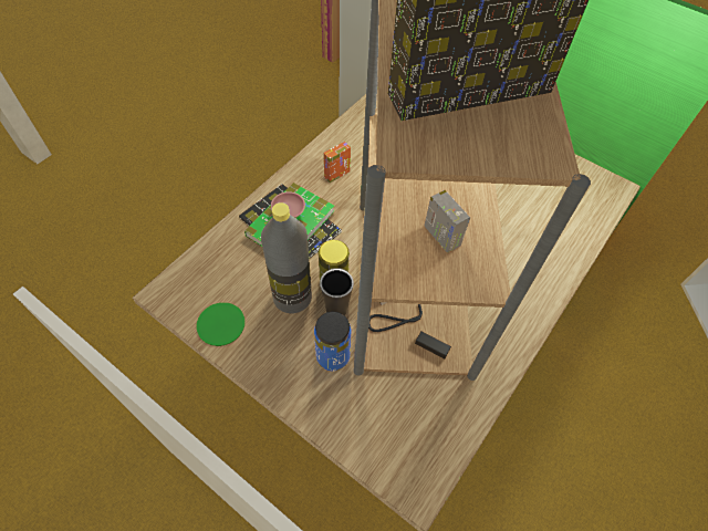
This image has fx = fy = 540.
Which is closest to the camera between the box seen at [446, 220] and the cup seen at [336, 287]?
The box.

How far does the camera sit from the coaster seen at [220, 324]?
1.18 m.

what is distance of the spot at pixel [216, 323] to the camera
1.18 m.

